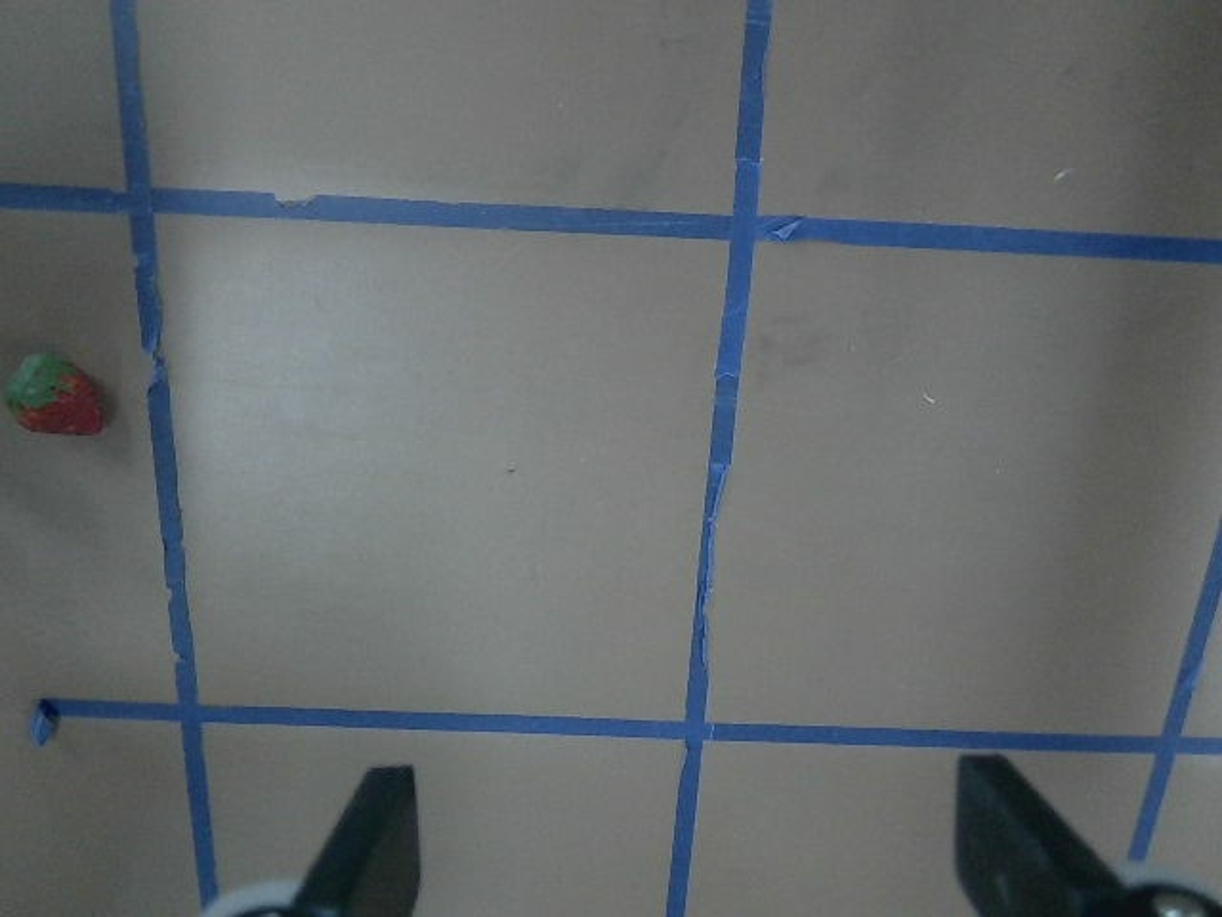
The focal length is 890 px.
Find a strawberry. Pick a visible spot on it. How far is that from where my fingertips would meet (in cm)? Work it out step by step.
Where the fingertips would meet: pixel (681, 781), depth: about 16.0 cm
Strawberry: pixel (52, 396), depth: about 34.8 cm
Forward = object depth - fingertip depth = 34.8 - 16.0 = 18.8 cm
Right of the fingertips: about -23.4 cm
Down from the fingertips: about -8.4 cm
Straight-line distance = sqrt(forward^2 + right^2 + down^2) = sqrt(18.8^2 + (-23.4)^2 + (-8.4)^2) = 31.2 cm
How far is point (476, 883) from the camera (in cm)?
45.5
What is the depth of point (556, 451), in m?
0.39
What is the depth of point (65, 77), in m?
0.34
